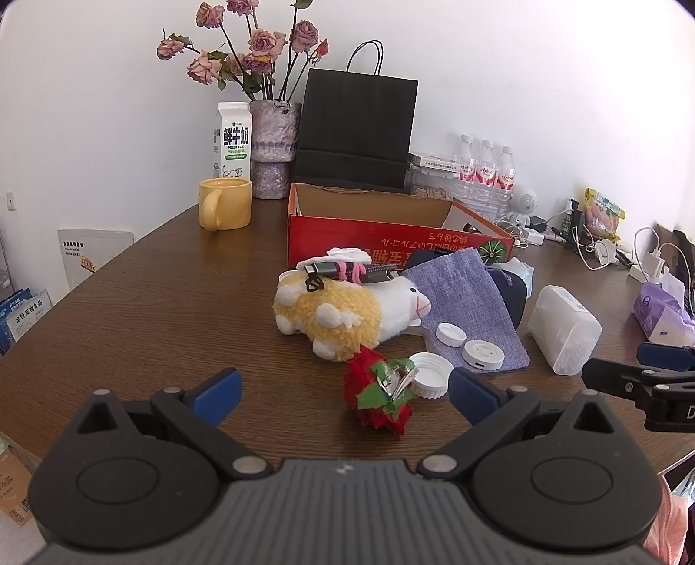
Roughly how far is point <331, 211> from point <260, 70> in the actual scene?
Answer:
35.0 centimetres
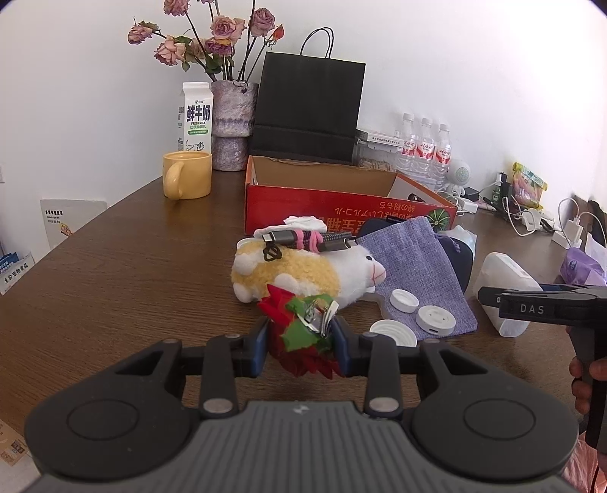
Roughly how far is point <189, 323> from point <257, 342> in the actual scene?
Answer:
14.3 centimetres
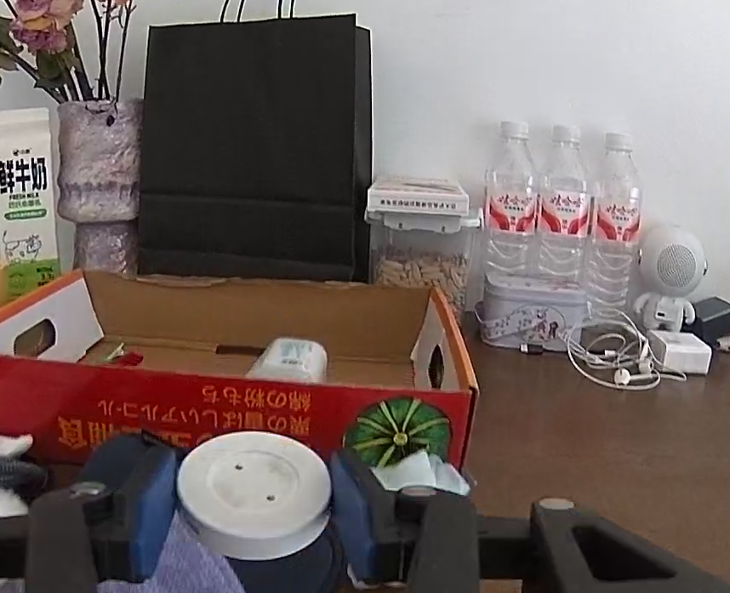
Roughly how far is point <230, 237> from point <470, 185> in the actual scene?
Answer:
28.9 centimetres
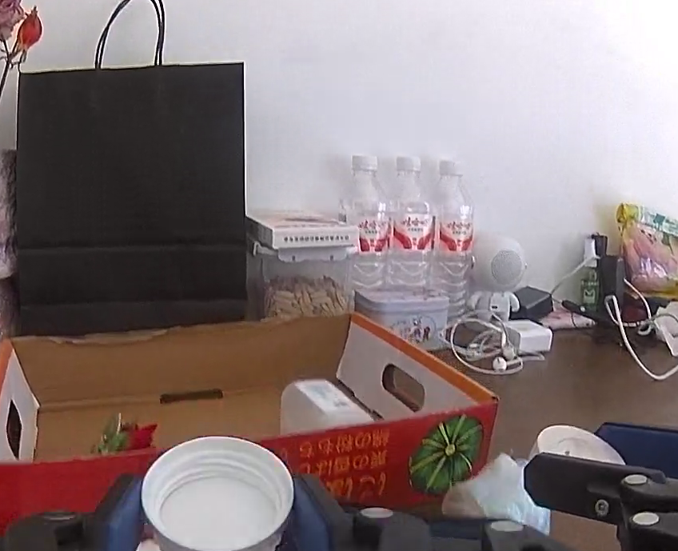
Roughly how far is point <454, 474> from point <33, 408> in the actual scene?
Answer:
35.4 centimetres
